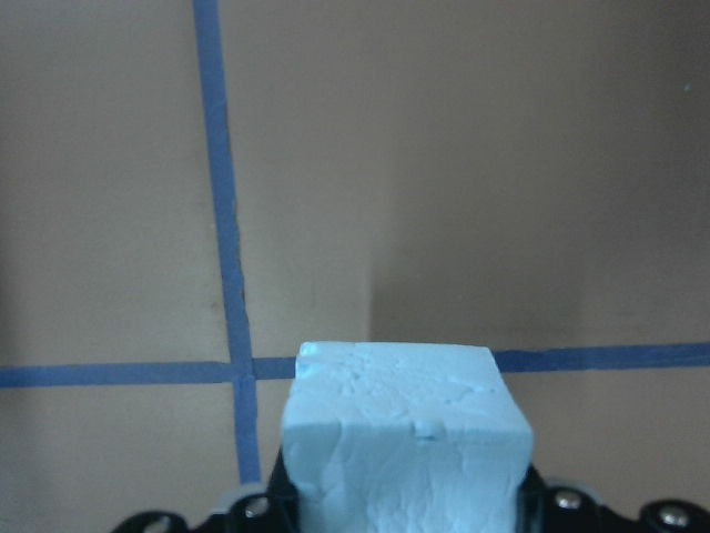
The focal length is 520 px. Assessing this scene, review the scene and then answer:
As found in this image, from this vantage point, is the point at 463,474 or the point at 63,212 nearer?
the point at 463,474

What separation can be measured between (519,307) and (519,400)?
40mm

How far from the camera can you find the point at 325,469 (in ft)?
0.407

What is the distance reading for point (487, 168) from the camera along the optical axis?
0.659 ft

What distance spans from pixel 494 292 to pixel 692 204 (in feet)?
0.266

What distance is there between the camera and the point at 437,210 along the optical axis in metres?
0.205

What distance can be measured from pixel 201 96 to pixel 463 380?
0.490 feet

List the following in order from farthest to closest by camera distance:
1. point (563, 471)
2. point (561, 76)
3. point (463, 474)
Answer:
point (563, 471) → point (561, 76) → point (463, 474)

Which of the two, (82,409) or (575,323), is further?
(82,409)

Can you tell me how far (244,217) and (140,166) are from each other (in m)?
0.048

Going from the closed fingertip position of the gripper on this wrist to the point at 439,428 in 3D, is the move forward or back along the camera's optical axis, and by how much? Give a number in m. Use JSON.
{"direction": "back", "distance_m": 0.037}

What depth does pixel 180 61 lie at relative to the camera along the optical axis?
0.675 ft

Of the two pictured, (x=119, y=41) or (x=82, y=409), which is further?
(x=82, y=409)

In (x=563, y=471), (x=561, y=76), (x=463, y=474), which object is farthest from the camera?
(x=563, y=471)

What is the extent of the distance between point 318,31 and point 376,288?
10.3 centimetres

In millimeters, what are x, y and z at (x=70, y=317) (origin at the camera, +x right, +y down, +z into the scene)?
(-127, 22, 228)

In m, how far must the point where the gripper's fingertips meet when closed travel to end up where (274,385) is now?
0.079

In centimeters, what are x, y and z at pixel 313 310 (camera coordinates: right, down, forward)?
(-1.8, 1.8, 21.6)

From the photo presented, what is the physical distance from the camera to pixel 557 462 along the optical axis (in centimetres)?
21.6

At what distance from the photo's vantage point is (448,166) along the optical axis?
20.2 centimetres

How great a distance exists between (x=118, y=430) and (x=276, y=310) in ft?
0.310

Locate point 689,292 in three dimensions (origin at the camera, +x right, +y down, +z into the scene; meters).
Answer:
(0.130, 0.010, 0.201)

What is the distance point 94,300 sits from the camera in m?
0.225

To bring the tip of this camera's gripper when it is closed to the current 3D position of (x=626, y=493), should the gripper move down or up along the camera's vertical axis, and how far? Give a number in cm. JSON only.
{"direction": "down", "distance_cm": 3.8}

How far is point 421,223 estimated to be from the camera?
8.13 inches

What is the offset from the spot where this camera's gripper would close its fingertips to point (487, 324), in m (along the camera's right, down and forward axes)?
(0.041, -0.034, 0.050)

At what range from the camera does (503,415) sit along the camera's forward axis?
0.128 metres
